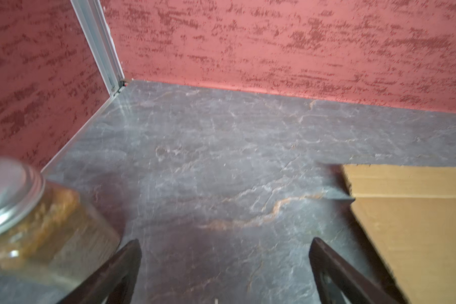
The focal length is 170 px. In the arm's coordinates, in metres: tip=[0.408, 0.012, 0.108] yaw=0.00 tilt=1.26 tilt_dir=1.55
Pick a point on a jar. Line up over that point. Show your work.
Jar: pixel (50, 240)
Going straight down, the gripper lands at: (215, 286)
Offset right in the picture ≈ -0.107 m
Offset up in the picture ≈ 0.009 m
Picture right, in the arm's axes = (cos(yaw), sin(yaw)) = (cos(0.00), sin(0.00)) = (1.000, 0.000)
Picture up, in the arm's axes = (-sin(yaw), cos(yaw)) = (0.000, 1.000)
Move = offset right × picture right + offset up × picture up = -0.107 × (1.000, 0.000) + 0.009 × (0.000, 1.000) = (-0.107, 0.009) m
Goal = tip + move = (0.408, 0.012) + (-0.107, 0.009) = (0.301, 0.021) m
Length of the move = √((-0.107)² + 0.009²) = 0.107 m
Lined up before moving (within 0.02 m)? 0.107 ≥ 0.02, so no
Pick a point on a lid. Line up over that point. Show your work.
Lid: pixel (24, 189)
Going straight down, the gripper lands at: (215, 286)
Offset right in the picture ≈ -0.110 m
Offset up in the picture ≈ 0.022 m
Picture right, in the arm's axes = (cos(yaw), sin(yaw)) = (cos(0.00), sin(0.00)) = (1.000, 0.000)
Picture up, in the arm's axes = (-sin(yaw), cos(yaw)) = (0.000, 1.000)
Move = offset right × picture right + offset up × picture up = -0.110 × (1.000, 0.000) + 0.022 × (0.000, 1.000) = (-0.110, 0.022) m
Goal = tip + move = (0.408, 0.012) + (-0.110, 0.022) = (0.298, 0.034) m
Length of the move = √((-0.110)² + 0.022²) = 0.112 m
Lined up before moving (within 0.02 m)? 0.112 ≥ 0.02, so no
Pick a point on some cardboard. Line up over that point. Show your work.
Cardboard: pixel (411, 204)
Going straight down, the gripper lands at: (215, 286)
Offset right in the picture ≈ 0.269 m
Offset up in the picture ≈ 0.087 m
Picture right, in the arm's axes = (cos(yaw), sin(yaw)) = (cos(0.00), sin(0.00)) = (1.000, 0.000)
Picture up, in the arm's axes = (-sin(yaw), cos(yaw)) = (0.000, 1.000)
Move = offset right × picture right + offset up × picture up = 0.269 × (1.000, 0.000) + 0.087 × (0.000, 1.000) = (0.269, 0.087) m
Goal = tip + move = (0.408, 0.012) + (0.269, 0.087) = (0.677, 0.099) m
Length of the move = √(0.269² + 0.087²) = 0.283 m
Lined up before moving (within 0.02 m)? 0.283 ≥ 0.02, so no
